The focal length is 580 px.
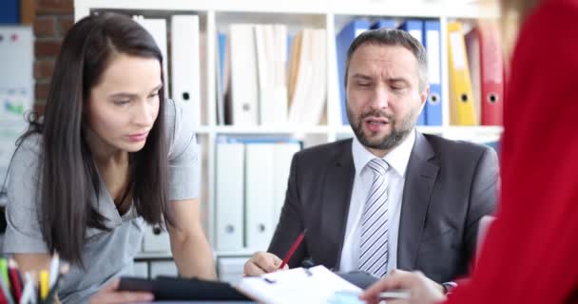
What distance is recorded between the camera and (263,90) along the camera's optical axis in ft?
7.12

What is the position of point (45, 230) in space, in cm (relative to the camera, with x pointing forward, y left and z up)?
(124, 52, -17)

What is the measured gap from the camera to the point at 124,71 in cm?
125

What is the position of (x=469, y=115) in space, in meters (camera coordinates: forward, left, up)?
(2.26, -0.71, 0.14)

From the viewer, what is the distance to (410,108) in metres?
1.63

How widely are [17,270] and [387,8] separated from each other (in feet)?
5.89

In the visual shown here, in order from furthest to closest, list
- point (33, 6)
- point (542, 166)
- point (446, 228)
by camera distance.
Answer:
point (33, 6) → point (446, 228) → point (542, 166)

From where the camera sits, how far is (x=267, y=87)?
7.14 ft

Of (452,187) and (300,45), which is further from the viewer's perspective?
(300,45)

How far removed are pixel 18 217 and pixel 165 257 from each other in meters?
1.00

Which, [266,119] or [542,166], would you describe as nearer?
[542,166]

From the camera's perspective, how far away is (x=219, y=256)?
2.18m

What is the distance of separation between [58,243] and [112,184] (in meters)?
0.25

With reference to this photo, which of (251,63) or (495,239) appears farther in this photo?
(251,63)

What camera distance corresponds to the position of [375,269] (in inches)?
58.9

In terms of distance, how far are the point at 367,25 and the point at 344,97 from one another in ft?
0.95

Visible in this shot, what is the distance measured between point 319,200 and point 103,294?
876 mm

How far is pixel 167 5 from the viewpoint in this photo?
2.16m

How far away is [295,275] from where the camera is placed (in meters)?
0.95

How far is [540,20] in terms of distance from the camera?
513 millimetres

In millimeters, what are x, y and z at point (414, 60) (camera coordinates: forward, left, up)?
(1638, -355, 261)

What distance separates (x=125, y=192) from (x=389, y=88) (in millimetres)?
774

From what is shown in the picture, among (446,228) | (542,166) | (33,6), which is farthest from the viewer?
(33,6)
